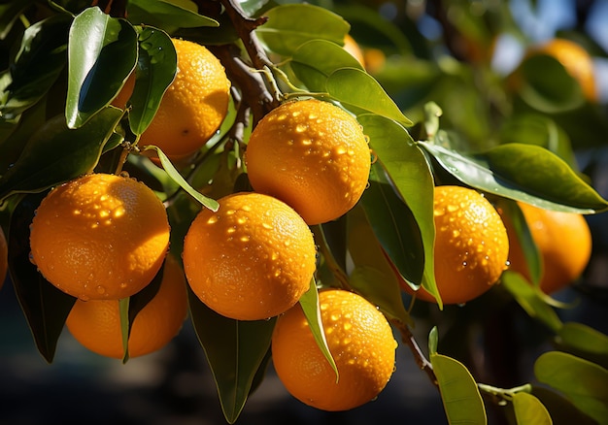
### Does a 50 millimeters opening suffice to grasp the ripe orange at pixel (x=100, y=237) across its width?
no

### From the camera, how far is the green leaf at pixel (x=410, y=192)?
627 millimeters

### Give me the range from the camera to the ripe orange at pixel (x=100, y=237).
553 millimeters

